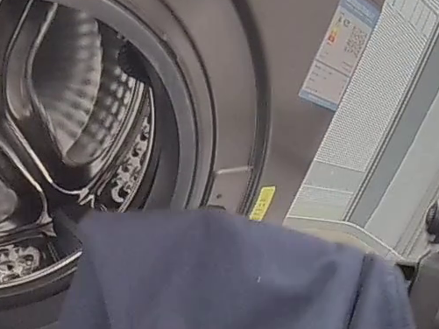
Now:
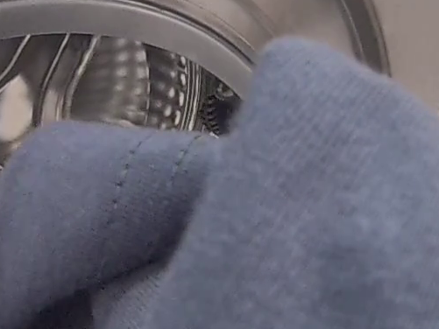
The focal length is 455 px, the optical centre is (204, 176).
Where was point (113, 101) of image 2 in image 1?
[69, 67]
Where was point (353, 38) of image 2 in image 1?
[229, 1]
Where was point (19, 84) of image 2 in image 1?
out of view
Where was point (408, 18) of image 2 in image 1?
out of view
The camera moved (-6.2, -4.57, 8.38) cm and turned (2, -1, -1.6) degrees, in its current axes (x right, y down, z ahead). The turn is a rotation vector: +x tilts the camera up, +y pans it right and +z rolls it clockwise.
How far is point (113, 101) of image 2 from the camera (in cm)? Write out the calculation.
In image 1: (69, 67)
Lens distortion: too large to triangulate
Depth ≈ 50.7 cm
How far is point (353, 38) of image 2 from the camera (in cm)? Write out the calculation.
In image 1: (229, 1)
Lens distortion: too large to triangulate
Depth ≈ 24.6 cm
